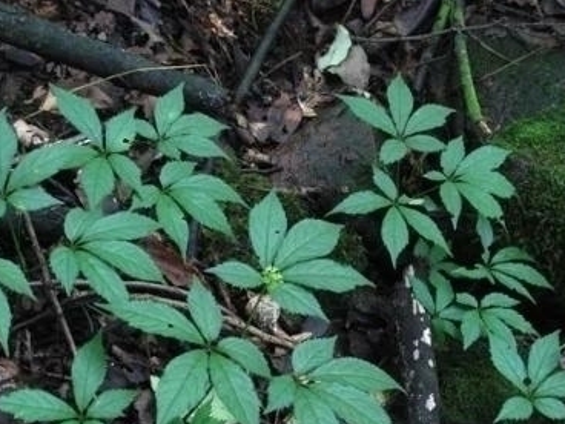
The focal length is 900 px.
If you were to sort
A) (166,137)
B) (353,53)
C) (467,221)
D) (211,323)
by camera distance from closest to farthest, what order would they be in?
(211,323)
(166,137)
(467,221)
(353,53)

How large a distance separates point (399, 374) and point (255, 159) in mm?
960

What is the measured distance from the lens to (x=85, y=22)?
3.49 m

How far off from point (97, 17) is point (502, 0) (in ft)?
5.92

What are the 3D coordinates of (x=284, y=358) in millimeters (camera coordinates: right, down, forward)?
(8, 456, 2787)

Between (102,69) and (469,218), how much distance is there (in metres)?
1.37

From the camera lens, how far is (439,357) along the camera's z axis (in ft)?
9.99

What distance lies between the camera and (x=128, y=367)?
2619 millimetres

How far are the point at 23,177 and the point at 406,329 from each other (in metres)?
1.31

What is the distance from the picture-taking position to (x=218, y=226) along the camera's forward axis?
2266 millimetres

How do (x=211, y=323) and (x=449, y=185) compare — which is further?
(x=449, y=185)

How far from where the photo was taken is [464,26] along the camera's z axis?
3.75 m

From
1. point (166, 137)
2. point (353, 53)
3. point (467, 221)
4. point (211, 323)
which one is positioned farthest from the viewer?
point (353, 53)

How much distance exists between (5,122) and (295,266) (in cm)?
81

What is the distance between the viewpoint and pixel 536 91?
3545mm

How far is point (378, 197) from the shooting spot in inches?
108

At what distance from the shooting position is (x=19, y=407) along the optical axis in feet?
6.60

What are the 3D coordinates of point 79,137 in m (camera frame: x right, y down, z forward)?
(-0.65, -0.24, 2.90)

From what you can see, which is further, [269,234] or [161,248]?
[161,248]

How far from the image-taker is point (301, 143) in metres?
3.40

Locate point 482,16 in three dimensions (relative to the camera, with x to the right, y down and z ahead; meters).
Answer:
(0.89, -0.87, 3.97)

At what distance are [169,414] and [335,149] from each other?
5.55ft
